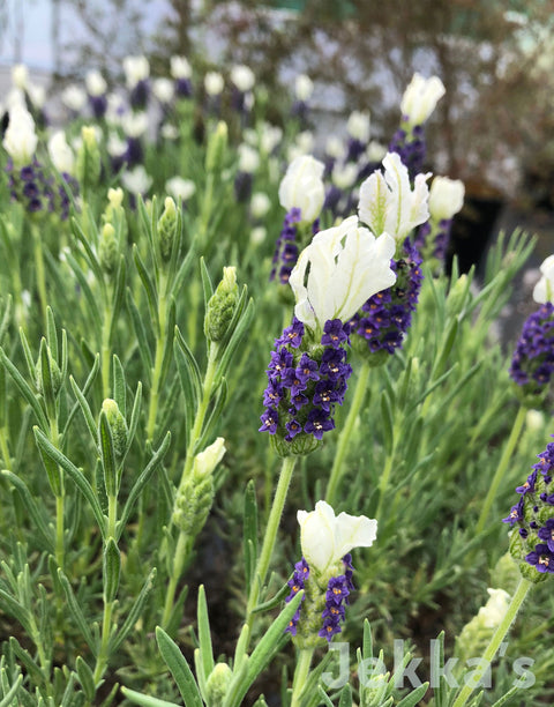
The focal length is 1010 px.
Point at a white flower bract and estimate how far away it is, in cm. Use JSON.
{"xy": [341, 273], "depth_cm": 20.6}
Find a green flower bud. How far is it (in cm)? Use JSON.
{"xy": [197, 490], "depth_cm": 23.4}
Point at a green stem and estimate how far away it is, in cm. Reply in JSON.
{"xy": [185, 475], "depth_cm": 25.4}
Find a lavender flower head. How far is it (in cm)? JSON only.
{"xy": [322, 334], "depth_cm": 21.4}
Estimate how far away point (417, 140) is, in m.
0.361
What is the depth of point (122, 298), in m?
0.286
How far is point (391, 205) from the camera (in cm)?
24.0
